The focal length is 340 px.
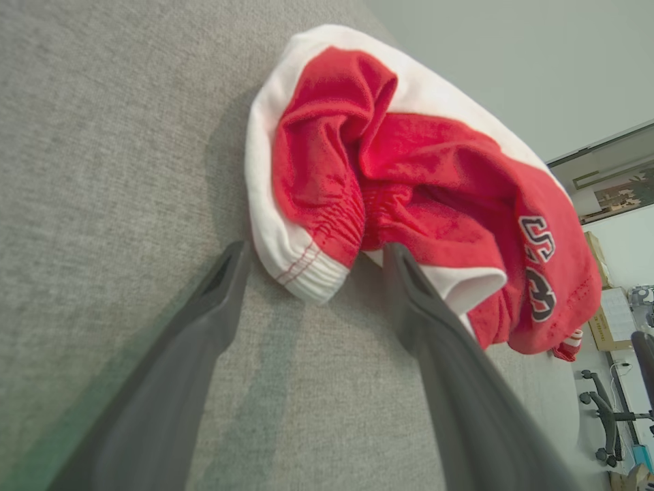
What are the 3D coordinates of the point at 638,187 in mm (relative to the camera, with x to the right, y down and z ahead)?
(3264, -604, 3552)

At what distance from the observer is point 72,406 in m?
0.071

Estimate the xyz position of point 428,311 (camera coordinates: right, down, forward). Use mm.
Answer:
(24, 15, 81)

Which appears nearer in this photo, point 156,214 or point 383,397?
point 156,214

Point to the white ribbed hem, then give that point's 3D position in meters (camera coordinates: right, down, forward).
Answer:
[306, 276], at (-0.006, 0.009, 0.100)

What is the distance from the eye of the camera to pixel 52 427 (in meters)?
0.068

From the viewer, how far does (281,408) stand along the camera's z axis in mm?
111

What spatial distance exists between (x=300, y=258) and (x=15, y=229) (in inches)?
2.73

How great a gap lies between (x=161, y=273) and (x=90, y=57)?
0.067 meters

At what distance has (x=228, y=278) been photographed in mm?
86

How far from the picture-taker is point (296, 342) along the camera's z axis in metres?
0.120

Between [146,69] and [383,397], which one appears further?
[383,397]

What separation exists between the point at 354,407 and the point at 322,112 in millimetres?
112

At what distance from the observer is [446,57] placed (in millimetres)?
771

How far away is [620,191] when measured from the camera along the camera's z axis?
3.663m

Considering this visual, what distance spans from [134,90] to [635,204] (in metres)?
4.747

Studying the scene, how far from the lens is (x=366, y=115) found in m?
0.102

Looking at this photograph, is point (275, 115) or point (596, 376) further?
point (596, 376)
